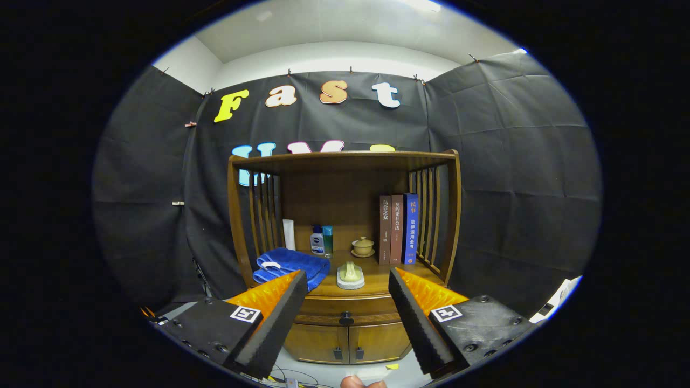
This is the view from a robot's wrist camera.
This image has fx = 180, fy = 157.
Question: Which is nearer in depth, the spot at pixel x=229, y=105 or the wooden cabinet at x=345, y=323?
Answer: The wooden cabinet at x=345, y=323

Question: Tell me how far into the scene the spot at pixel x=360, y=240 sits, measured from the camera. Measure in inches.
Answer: Roughly 25.7 in

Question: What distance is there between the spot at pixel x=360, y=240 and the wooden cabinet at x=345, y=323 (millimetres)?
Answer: Roughly 363 mm

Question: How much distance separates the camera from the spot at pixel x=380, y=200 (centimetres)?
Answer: Roughly 55.0 cm

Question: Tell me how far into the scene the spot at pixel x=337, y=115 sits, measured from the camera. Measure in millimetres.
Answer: Roughly 1070 mm

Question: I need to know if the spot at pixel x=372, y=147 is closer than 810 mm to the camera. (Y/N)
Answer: N

